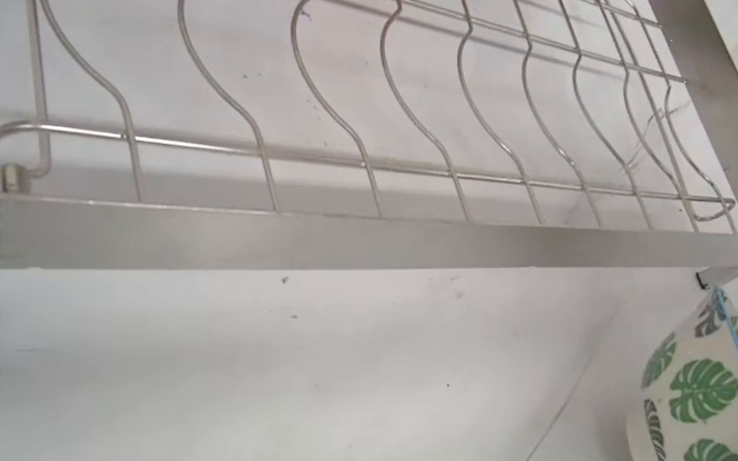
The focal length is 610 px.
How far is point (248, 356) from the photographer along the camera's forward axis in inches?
8.13

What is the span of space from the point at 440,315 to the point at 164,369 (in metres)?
0.110

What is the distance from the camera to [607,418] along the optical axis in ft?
0.886

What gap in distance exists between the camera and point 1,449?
0.165 m

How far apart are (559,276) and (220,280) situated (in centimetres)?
16.7

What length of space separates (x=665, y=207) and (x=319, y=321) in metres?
0.254

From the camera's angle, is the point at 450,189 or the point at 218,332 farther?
the point at 450,189

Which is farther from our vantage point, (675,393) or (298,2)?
(298,2)

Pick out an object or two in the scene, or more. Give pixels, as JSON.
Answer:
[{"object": "wavy wires", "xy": [322, 95]}]

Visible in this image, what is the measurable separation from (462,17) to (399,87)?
2.83 inches

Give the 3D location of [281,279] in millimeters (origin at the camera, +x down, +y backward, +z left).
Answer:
(18, -225, 31)

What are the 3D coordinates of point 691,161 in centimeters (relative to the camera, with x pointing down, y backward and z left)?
(-4.3, -40.8, -22.1)

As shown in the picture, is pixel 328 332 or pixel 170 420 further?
pixel 328 332

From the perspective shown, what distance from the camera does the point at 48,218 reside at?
0.139 meters

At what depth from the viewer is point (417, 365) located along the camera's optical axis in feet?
0.772

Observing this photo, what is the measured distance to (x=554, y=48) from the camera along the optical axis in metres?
0.382

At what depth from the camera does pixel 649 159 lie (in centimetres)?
38.5

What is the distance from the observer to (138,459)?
0.583ft
